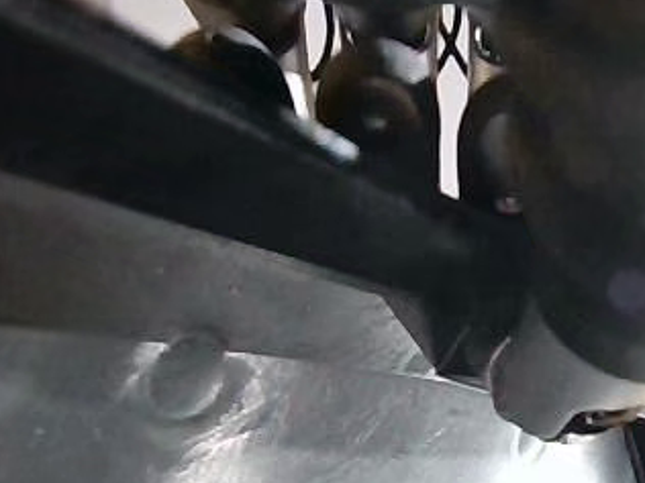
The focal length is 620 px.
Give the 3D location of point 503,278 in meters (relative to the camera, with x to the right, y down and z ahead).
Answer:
(0.028, 0.005, 0.092)

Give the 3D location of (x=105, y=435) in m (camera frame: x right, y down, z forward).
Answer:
(-0.032, 0.030, 0.099)

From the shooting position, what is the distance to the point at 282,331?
10.9cm

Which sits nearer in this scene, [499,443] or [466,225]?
[466,225]

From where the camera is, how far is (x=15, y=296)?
0.085 meters

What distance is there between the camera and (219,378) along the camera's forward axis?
0.108 m

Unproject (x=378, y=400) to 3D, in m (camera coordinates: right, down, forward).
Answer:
(0.012, 0.033, 0.124)

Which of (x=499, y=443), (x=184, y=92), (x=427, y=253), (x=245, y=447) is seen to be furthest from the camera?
(x=499, y=443)

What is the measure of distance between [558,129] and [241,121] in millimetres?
33

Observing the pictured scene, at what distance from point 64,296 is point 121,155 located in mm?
30

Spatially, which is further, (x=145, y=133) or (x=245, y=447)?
(x=245, y=447)

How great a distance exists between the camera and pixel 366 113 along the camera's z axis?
0.101m

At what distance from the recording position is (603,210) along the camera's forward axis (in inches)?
2.46

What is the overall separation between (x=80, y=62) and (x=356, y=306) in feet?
0.209

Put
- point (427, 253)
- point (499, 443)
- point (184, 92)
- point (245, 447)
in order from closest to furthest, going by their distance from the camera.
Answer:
point (184, 92), point (427, 253), point (245, 447), point (499, 443)

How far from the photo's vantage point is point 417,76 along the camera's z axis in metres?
0.109

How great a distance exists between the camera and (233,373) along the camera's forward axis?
11.0 cm

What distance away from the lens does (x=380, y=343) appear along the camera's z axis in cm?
11.6

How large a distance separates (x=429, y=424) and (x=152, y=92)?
0.316 ft

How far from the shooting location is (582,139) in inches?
2.29

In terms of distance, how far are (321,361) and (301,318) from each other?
0.013 m

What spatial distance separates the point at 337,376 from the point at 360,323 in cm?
1.4
